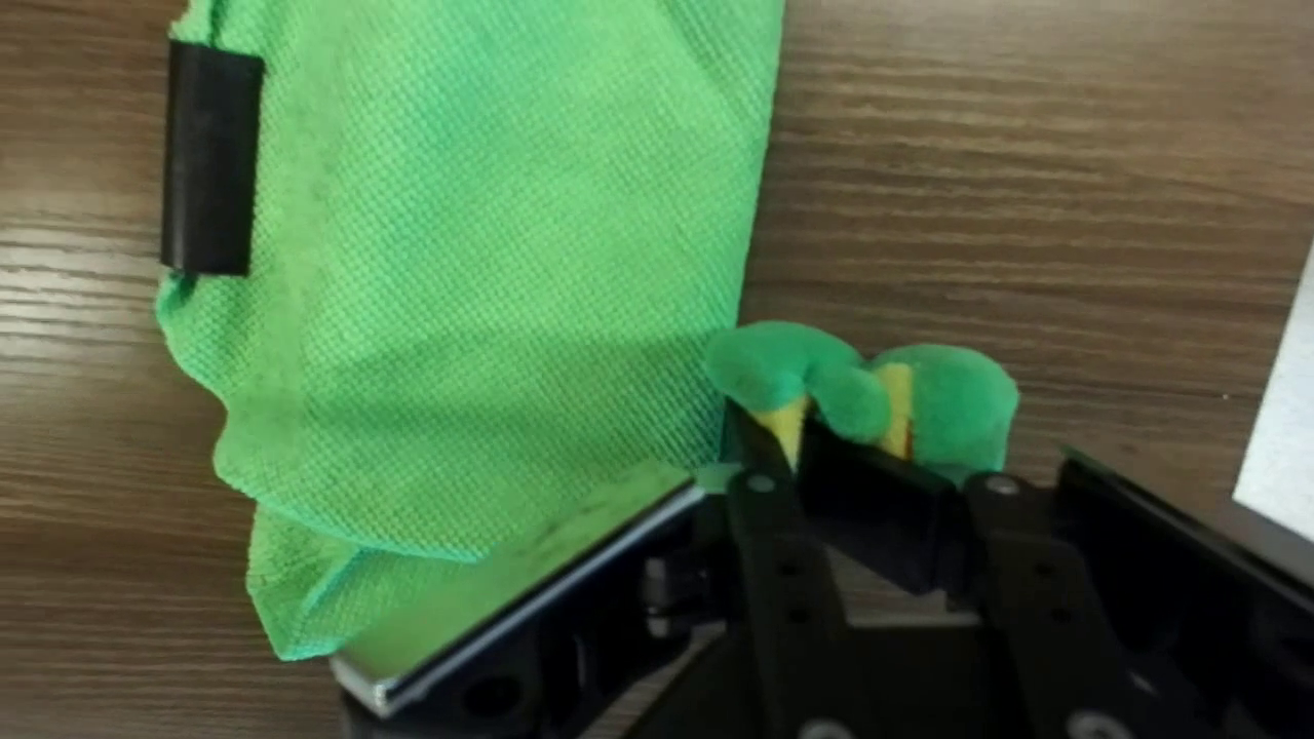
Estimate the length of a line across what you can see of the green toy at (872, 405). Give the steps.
Physical span ≈ 5.9 cm
Edges: (713, 382), (1011, 425)
Span in pixels = √((1011 - 713)² + (425 - 382)²) = 301 px
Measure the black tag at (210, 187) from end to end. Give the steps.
Physical span ≈ 4.9 cm
Edges: (206, 273), (217, 50)
Span in pixels = √((217 - 206)² + (273 - 50)²) = 223 px
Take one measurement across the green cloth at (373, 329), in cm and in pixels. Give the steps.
Physical span ≈ 13.2 cm
Edges: (163, 329), (720, 329)
Span in pixels = 720 - 163 = 557 px
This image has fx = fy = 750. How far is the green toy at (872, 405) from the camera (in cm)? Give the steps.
Depth = focal length × physical span / span in pixels = 750 × 5.9 / 301 = 14.7 cm
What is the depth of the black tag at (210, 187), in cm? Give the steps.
Depth = focal length × physical span / span in pixels = 750 × 4.9 / 223 = 16.5 cm
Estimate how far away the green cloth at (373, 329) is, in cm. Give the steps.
Depth = focal length × physical span / span in pixels = 750 × 13.2 / 557 = 17.8 cm
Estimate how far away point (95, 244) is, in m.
0.182
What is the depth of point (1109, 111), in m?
0.167
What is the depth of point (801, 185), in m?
0.174
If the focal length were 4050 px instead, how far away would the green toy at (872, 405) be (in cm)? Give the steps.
Depth = focal length × physical span / span in pixels = 4050 × 5.9 / 301 = 79.4 cm
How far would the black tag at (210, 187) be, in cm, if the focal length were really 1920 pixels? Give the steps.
Depth = focal length × physical span / span in pixels = 1920 × 4.9 / 223 = 42.2 cm
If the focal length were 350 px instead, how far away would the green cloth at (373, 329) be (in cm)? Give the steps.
Depth = focal length × physical span / span in pixels = 350 × 13.2 / 557 = 8.3 cm
